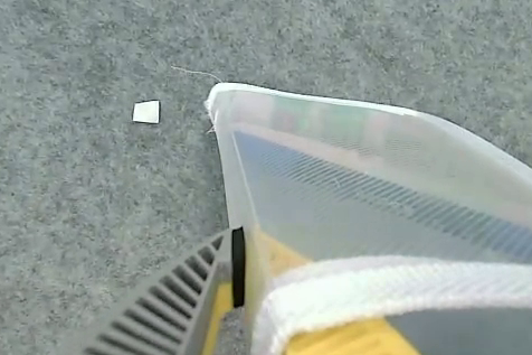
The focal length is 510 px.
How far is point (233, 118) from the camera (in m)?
0.276
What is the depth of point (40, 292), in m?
0.274
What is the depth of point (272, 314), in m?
0.093
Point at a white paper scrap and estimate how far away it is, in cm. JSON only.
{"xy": [145, 110], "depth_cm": 28.7}
